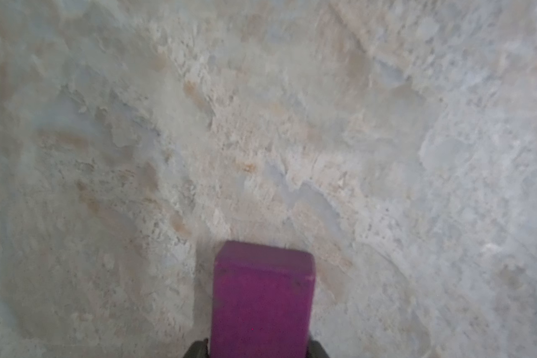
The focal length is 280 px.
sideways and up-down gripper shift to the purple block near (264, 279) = 2 millimetres to the right, then 32 millimetres up.
